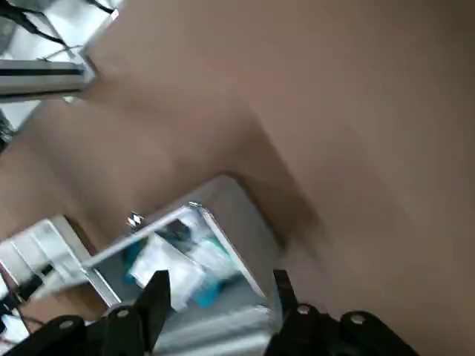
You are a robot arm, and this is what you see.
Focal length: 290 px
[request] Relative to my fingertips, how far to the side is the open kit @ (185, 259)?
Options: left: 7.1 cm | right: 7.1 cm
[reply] left: 7.1 cm
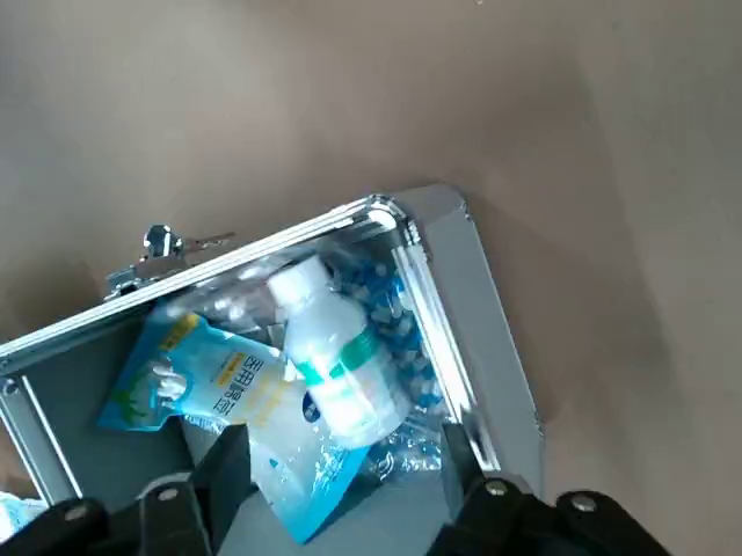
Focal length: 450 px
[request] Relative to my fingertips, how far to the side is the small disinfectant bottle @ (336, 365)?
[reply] Left: 0.9 cm
